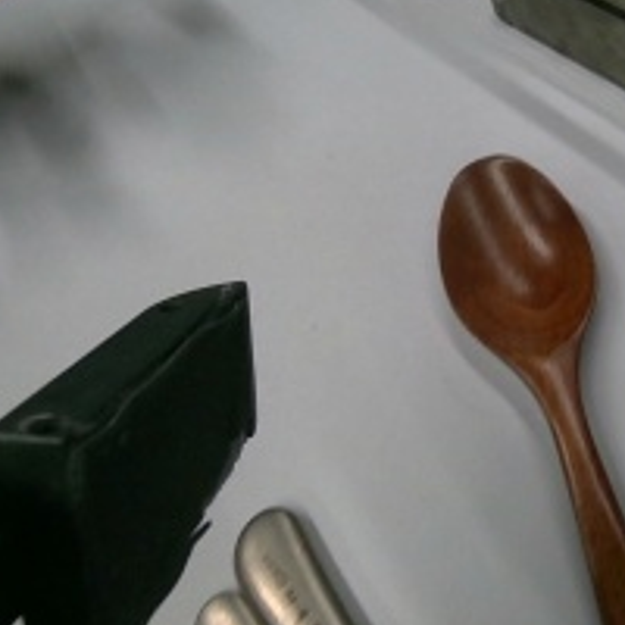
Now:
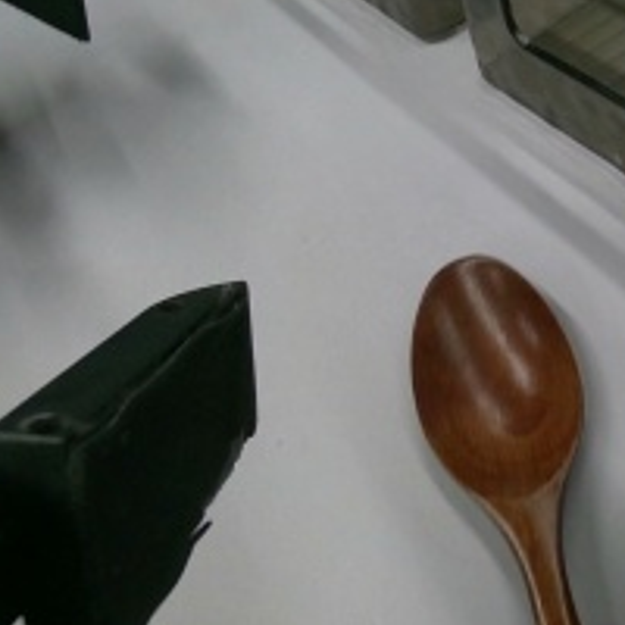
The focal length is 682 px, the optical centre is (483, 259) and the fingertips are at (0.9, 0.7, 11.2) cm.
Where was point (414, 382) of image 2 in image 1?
[441, 264]
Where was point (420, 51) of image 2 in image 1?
out of view
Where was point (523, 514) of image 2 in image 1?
[544, 369]
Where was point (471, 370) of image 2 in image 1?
[496, 251]
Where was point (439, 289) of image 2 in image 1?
[465, 182]
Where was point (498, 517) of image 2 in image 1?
[521, 372]
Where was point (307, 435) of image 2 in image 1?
[338, 320]
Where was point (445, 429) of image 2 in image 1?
[470, 304]
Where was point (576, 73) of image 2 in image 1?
out of view
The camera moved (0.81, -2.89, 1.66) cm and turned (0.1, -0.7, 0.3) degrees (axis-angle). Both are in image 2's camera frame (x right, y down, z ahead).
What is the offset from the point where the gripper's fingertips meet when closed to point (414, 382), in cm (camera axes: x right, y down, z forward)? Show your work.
Match in image 1: (441, 264)
Lens distortion: small
Without the rotation = (441, 264) rotated by (-0.1, 0.7, -0.3) degrees = (449, 265)
Shift in y = 265 - 382 = -117 px
Pixels from centre = 265 - 259 = 6 px
Depth = (focal length * move down - pixels from centre * move ahead) / shift = (682 * (-2.89) - 6 * 1.66) / (-117) = (-1970.98 - 9.96) / (-117) = -1980.94 / (-117) = 16.9 cm
Right of the camera = (x - centre x) * depth / focal length = (414 - 483) * 16.9 / 682 = -1.7 cm
Down from the camera = (y - centre y) * depth / focal length = (382 - 259) * 16.9 / 682 = 3.0 cm
Offset = (right, down, depth) - fingertips = (-1.7, 3.0, 16.9) - (0.9, 0.7, 11.2) = (-2.6, 2.3, 5.7) cm
Is that point where the fingertips would close? no
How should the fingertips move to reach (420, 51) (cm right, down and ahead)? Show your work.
Match in image 1: out of view, so can't triangulate
Depth ≈ 28.2 cm
Right of the camera = (x - centre x) * depth / focal length = (420 - 483) * 28.2 / 682 = -2.6 cm
Down from the camera = (y - centre y) * depth / focal length = (51 - 259) * 28.2 / 682 = -8.6 cm
Offset = (right, down, depth) - fingertips = (-2.6, -8.6, 28.2) - (0.9, 0.7, 11.2) = (-3.5, -9.3, 17.0) cm
Is that point where the fingertips would close? no
